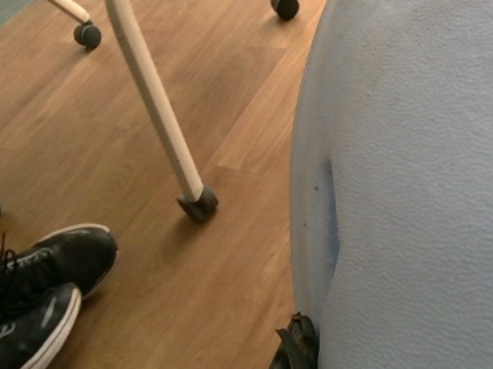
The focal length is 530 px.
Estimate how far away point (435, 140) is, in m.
0.07
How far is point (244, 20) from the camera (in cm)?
103.4
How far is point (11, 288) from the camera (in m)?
0.65
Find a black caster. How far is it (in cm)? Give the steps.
Location: (200, 209)
Opposite edges: (187, 212), (216, 197)
Span in the image = sqrt((216 - 187)**2 + (212 - 197)**2) = 33 px
Physical span ~ 4.5 cm
Distance = focal length * physical span / span in the image = 530 * 4.5 / 33 = 72.3 cm
